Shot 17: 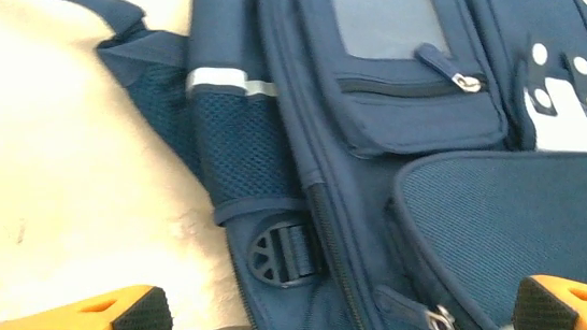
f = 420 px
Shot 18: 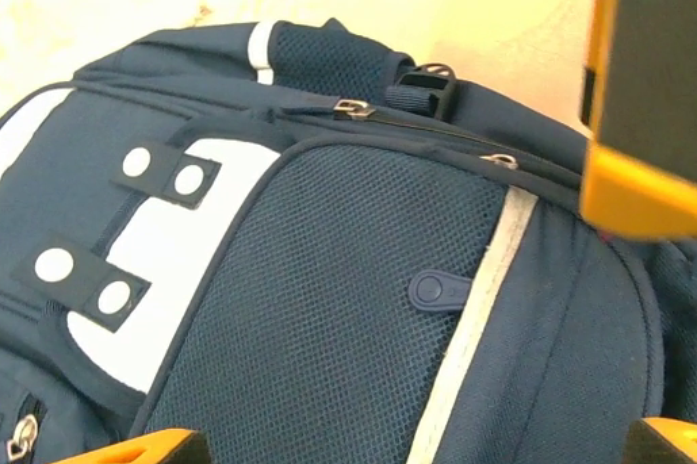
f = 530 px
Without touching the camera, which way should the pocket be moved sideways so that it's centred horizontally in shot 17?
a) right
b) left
b
